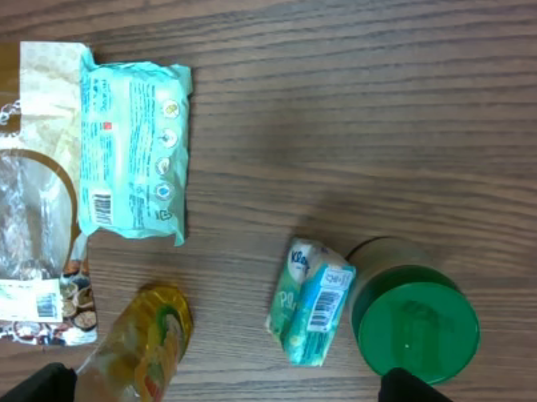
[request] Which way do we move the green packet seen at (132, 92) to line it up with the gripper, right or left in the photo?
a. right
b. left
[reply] a. right
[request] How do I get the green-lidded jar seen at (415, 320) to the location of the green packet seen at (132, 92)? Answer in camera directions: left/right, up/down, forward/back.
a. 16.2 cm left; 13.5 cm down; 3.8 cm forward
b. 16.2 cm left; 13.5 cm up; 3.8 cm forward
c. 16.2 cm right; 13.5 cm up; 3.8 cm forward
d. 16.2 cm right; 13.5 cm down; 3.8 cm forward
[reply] b. 16.2 cm left; 13.5 cm up; 3.8 cm forward
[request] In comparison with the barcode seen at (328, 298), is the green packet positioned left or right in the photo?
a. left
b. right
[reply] a. left
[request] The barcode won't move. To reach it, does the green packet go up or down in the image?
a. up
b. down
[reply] b. down
